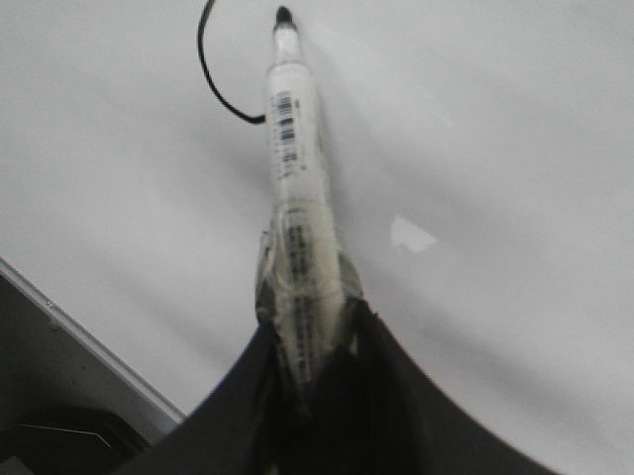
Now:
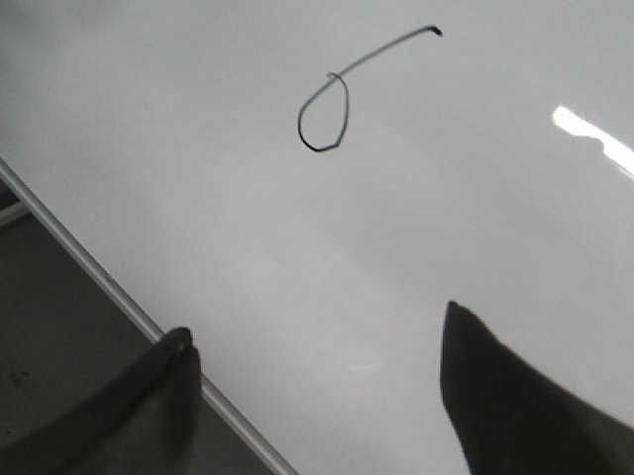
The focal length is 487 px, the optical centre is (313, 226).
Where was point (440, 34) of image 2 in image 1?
out of view
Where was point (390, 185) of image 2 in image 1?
[399, 194]
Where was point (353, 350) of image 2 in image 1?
hidden
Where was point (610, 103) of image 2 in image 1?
out of view
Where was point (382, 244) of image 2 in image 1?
[401, 299]
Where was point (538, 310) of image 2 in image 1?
out of view
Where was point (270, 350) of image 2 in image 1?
hidden
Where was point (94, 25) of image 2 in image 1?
out of view
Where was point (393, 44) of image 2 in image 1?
out of view
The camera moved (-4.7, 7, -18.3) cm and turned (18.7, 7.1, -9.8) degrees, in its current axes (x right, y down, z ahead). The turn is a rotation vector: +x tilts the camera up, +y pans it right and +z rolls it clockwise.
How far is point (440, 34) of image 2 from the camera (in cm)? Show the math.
Match in image 1: out of view, so can't triangulate
Estimated depth ≈ 30.3 cm
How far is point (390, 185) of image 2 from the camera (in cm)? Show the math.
Match in image 1: (399, 194)
Lens distortion: small
With the camera's turn undone = (399, 194) rotated by (-18.7, -7.1, 9.8) degrees = (330, 365)
Parallax in y = 365 - 185 = 180 px
Pixels from centre = 365 - 226 = 139 px
Depth = (focal length · move down - pixels from centre · move ahead) / parallax = (487 · 7 - 139 · (-18.3)) / 180 = (3409 - (-2543.7)) / 180 = 5952.7 / 180 = 33.1 cm
